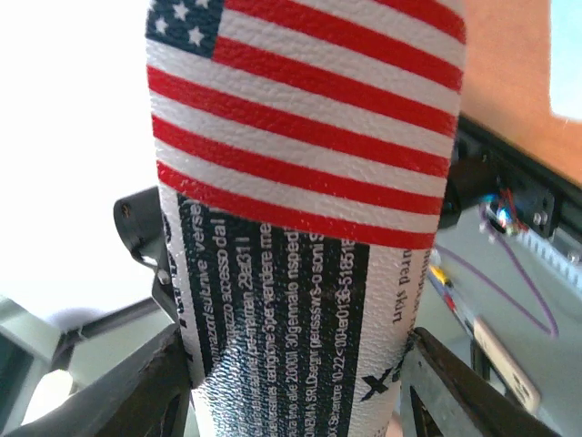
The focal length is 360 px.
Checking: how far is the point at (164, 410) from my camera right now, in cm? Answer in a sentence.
The camera's distance to the point at (164, 410) comes out to 7.4 centimetres.

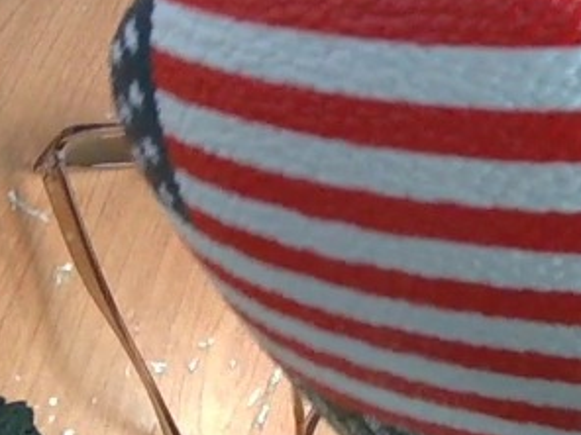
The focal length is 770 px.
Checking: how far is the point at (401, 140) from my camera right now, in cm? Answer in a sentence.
The camera's distance to the point at (401, 140) comes out to 6.5 centimetres.

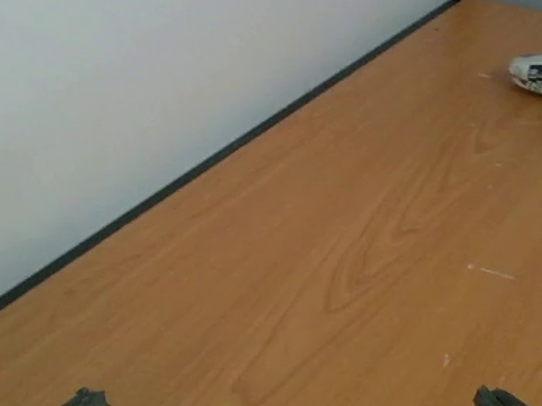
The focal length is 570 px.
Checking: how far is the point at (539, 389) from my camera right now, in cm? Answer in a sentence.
The camera's distance to the point at (539, 389) comes out to 34.5 centimetres.

